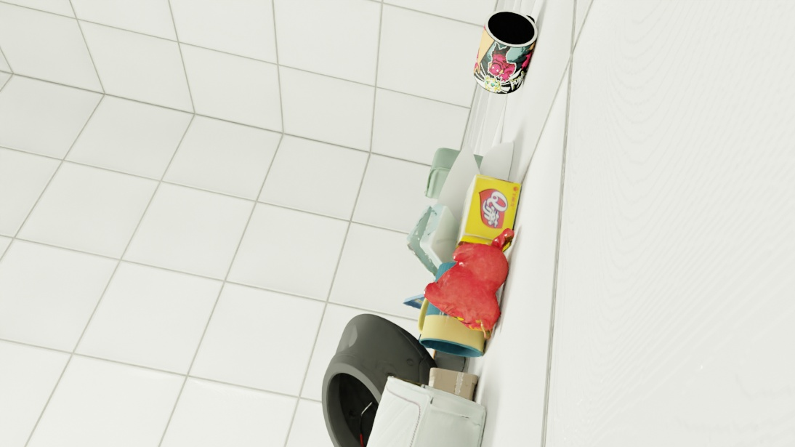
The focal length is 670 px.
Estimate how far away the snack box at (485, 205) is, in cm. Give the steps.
Endpoints: (496, 178), (484, 244)
Real size: about 8.7 cm
Apparent size = sqrt((496 - 484)^2 + (244 - 178)^2) = 67 px
Depth = focal length * real size / apparent size = 670 * 8.7 / 67 = 87.0 cm
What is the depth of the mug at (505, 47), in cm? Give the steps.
Endpoints: (515, 12), (494, 93)
Real size: about 13.2 cm
Apparent size = sqrt((515 - 494)^2 + (93 - 12)^2) = 84 px
Depth = focal length * real size / apparent size = 670 * 13.2 / 84 = 105.3 cm
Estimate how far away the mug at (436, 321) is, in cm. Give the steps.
Endpoints: (440, 265), (479, 357)
Real size: about 13.1 cm
Apparent size = sqrt((479 - 440)^2 + (357 - 265)^2) = 100 px
Depth = focal length * real size / apparent size = 670 * 13.1 / 100 = 87.8 cm
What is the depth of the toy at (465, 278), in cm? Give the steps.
Endpoints: (511, 229), (458, 321)
Real size: about 12.4 cm
Apparent size = sqrt((511 - 458)^2 + (321 - 229)^2) = 106 px
Depth = focal length * real size / apparent size = 670 * 12.4 / 106 = 78.4 cm
